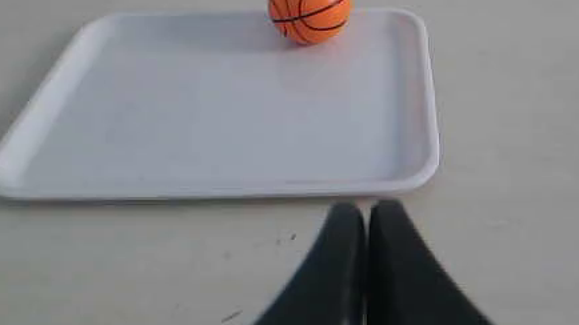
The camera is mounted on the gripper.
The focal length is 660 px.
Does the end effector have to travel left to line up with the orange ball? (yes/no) yes
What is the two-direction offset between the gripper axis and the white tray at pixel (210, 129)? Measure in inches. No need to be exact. The gripper should go 4 in left and 4 in down.
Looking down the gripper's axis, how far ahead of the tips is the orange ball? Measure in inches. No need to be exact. Something like 13 in.
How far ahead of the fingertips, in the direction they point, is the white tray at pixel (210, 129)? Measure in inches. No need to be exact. 11 in forward.
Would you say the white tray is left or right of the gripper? I'd say left.
